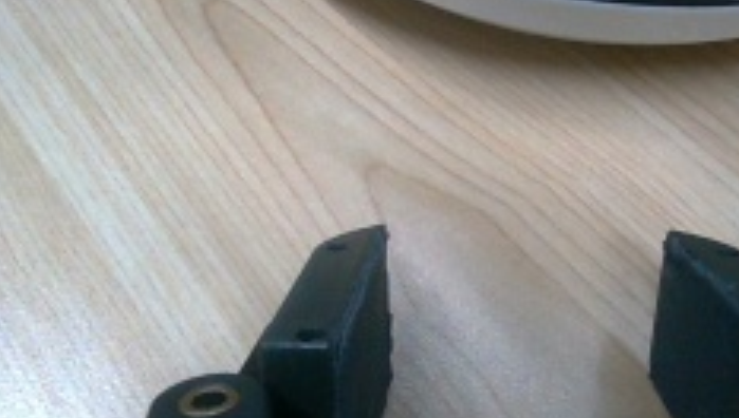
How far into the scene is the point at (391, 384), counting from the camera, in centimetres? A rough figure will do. 11 centimetres.
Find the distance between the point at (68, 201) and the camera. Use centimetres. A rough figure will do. 13 centimetres.
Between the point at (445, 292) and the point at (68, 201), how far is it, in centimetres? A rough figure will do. 7 centimetres.
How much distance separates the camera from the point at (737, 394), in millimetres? 68 millimetres.
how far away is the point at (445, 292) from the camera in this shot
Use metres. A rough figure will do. 0.12 metres.
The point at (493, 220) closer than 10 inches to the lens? Yes.
